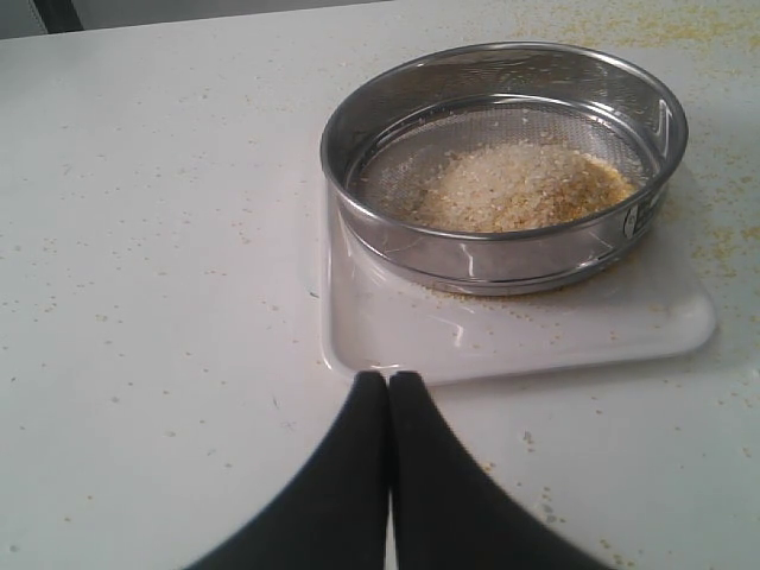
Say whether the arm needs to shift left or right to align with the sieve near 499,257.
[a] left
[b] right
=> [b]
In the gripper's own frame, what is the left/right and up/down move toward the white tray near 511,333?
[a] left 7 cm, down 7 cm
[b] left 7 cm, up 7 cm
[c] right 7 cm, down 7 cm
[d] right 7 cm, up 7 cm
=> [c]
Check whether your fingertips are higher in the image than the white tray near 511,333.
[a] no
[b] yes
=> [a]
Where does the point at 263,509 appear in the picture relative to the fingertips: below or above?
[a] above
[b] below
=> [b]
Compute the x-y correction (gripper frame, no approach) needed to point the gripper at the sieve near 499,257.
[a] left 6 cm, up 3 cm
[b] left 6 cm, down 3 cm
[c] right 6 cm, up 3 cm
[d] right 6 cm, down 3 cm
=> [d]
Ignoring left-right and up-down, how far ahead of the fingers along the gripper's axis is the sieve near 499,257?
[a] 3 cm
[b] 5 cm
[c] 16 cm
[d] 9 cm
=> [c]
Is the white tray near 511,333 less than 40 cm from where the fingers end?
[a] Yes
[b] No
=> [a]
